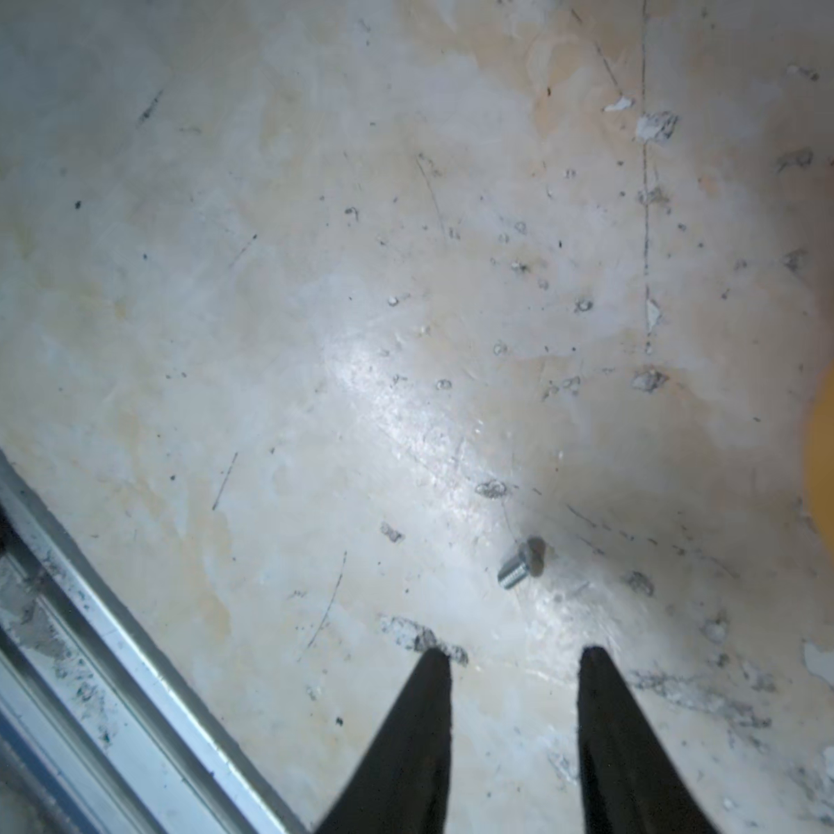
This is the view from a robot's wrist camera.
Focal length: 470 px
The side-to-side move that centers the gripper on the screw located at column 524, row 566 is nine millimetres right.
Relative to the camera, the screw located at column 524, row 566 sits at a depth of one hundred twenty-eight millimetres.
